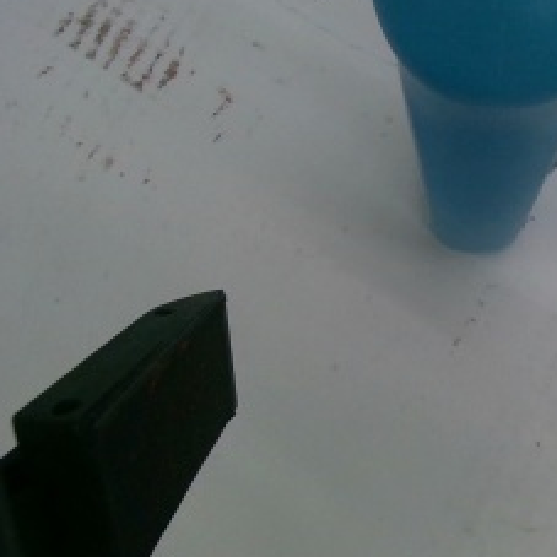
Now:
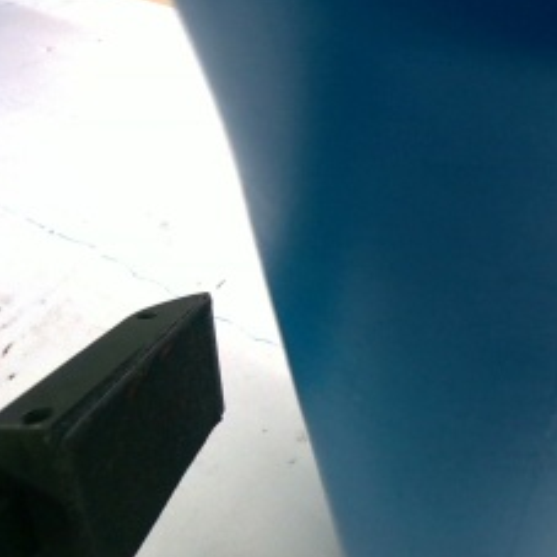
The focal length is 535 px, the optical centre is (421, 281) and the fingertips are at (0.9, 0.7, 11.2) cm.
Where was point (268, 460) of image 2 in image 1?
[368, 133]
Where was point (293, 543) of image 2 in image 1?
[388, 182]
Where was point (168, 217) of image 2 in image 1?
out of view
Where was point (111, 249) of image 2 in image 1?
out of view
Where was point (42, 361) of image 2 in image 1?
[207, 61]
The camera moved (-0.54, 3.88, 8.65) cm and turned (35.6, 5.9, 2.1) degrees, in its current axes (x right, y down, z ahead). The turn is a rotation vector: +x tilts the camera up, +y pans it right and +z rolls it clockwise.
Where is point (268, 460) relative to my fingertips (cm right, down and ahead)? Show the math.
Match in image 1: (368, 133)
Lens distortion: small
Without the rotation = (368, 133) rotated by (-35.6, -5.9, -2.1) degrees = (308, 481)
Parallax in x = 308 - 268 = 40 px
Pixels from centre = 308 - 421 = -113 px
Depth = (focal length × move right - pixels from centre × move ahead) / parallax = (535 × (-0.54) - (-113) × 8.65) / 40 = (-288.9 - (-977.45)) / 40 = 688.55 / 40 = 17.2 cm
Right of the camera = (x - centre x) × depth / focal length = (268 - 421) × 17.2 / 535 = -4.9 cm
Down from the camera = (y - centre y) × depth / focal length = (460 - 281) × 17.2 / 535 = 5.8 cm
Offset = (right, down, depth) - fingertips = (-4.9, 5.8, 17.2) - (0.9, 0.7, 11.2) = (-5.8, 5.1, 6.0) cm
Would the fingertips close on that exact spot? no
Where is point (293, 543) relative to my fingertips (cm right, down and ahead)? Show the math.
Match in image 1: (388, 182)
Lens distortion: small
Without the rotation = (388, 182) rotated by (-35.6, -5.9, -2.1) degrees = (328, 536)
Parallax in x = 328 - 293 = 35 px
Pixels from centre = 328 - 421 = -93 px
Depth = (focal length × move right - pixels from centre × move ahead) / parallax = (535 × (-0.54) - (-93) × 8.65) / 35 = (-288.9 - (-804.45)) / 35 = 515.55 / 35 = 14.7 cm
Right of the camera = (x - centre x) × depth / focal length = (293 - 421) × 14.7 / 535 = -3.5 cm
Down from the camera = (y - centre y) × depth / focal length = (543 - 281) × 14.7 / 535 = 7.2 cm
Offset = (right, down, depth) - fingertips = (-3.5, 7.2, 14.7) - (0.9, 0.7, 11.2) = (-4.4, 6.5, 3.5) cm
Would the fingertips close on that exact spot? no
